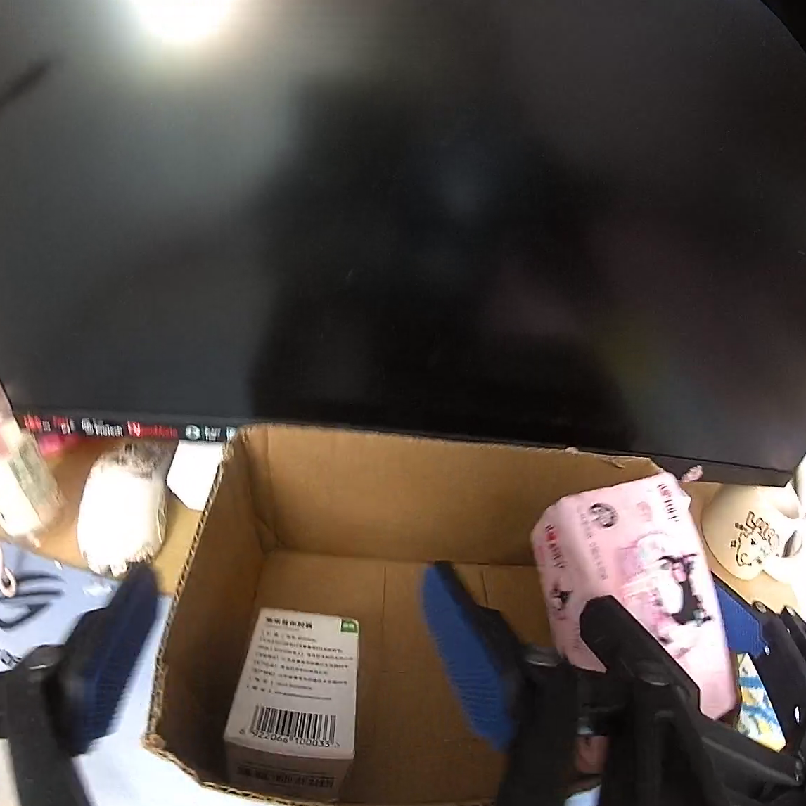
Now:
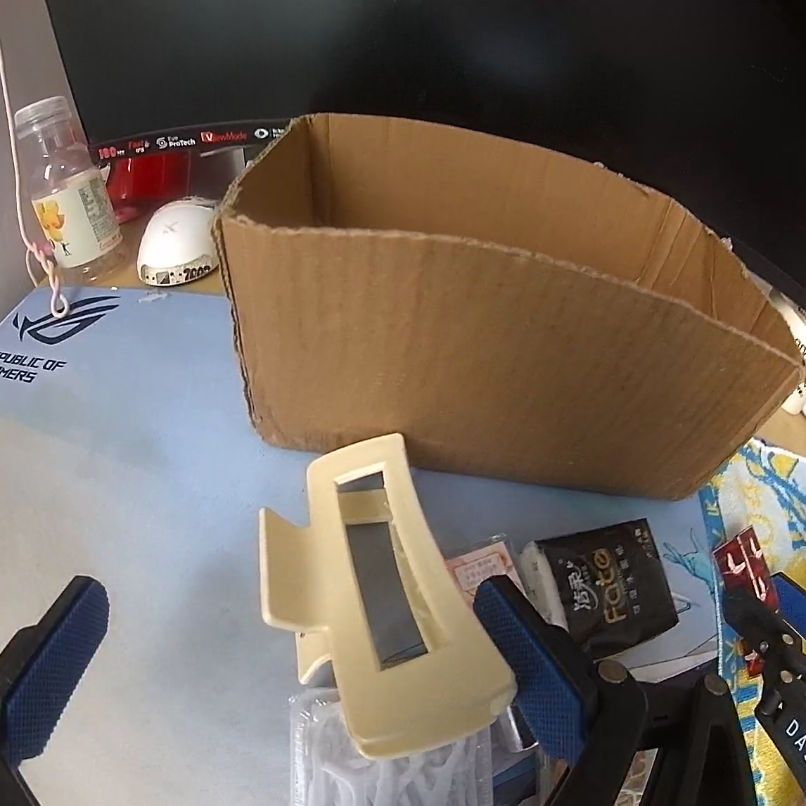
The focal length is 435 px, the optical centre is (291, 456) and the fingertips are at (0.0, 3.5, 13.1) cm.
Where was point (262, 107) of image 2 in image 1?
[191, 398]
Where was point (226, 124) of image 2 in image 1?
[154, 418]
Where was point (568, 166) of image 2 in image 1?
[530, 457]
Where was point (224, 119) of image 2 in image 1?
[150, 411]
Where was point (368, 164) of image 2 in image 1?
[314, 479]
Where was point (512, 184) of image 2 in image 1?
[471, 484]
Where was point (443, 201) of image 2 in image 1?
[393, 508]
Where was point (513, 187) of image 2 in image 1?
[473, 486]
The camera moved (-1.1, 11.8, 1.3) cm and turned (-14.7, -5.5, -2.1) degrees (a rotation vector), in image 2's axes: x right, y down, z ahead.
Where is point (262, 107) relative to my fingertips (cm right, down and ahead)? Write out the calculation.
Match in image 1: (191, 398)
Lens distortion: too large to triangulate
Depth ≈ 18.7 cm
Right of the camera ≈ -1.6 cm
Down from the camera ≈ -19.7 cm
From the fingertips = (right, down, depth) - fingertips = (-1.6, -19.7, 18.7) - (0.0, 3.5, 13.1) = (-1.6, -23.2, 5.6) cm
Between the fingers? no
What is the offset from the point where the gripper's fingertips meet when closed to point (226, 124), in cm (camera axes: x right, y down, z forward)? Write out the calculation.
Match in image 1: (154, 418)
Lens distortion: too large to triangulate
Depth ≈ 20.0 cm
Right of the camera ≈ -3.8 cm
Down from the camera ≈ -19.6 cm
From the fingertips = (right, down, depth) - fingertips = (-3.8, -19.6, 20.0) - (0.0, 3.5, 13.1) = (-3.8, -23.1, 6.9) cm
Between the fingers? no
